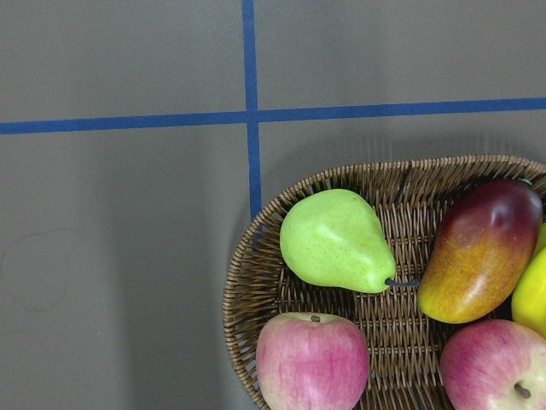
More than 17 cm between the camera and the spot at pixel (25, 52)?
Yes.
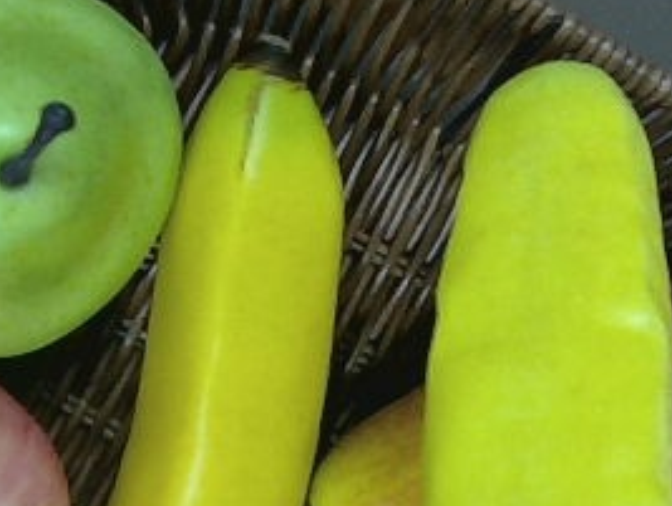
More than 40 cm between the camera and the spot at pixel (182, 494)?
No.
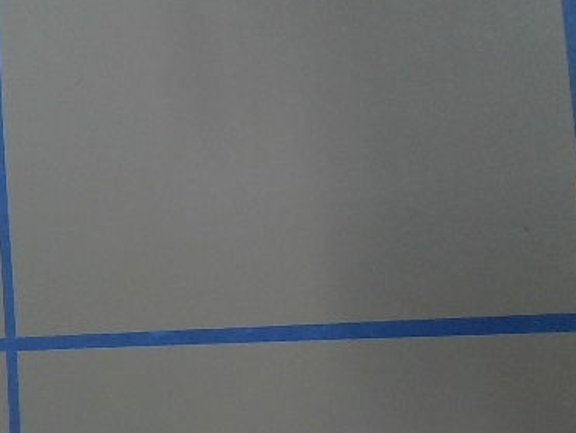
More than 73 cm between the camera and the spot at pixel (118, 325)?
No.
